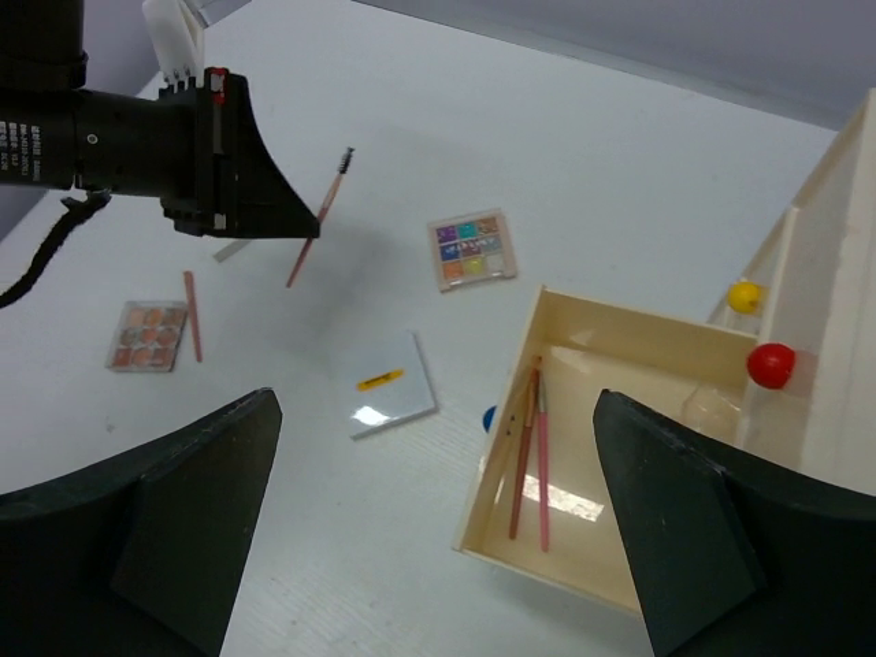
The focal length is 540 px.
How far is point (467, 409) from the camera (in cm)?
43.7
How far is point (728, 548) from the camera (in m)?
0.078
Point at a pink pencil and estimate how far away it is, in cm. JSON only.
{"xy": [192, 315], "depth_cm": 51.8}
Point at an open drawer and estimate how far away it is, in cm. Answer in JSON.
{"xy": [575, 548], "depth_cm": 31.3}
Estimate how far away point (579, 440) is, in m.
0.335
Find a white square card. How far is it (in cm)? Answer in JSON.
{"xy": [392, 388], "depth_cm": 44.9}
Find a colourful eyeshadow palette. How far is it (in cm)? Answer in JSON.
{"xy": [472, 249], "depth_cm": 49.4}
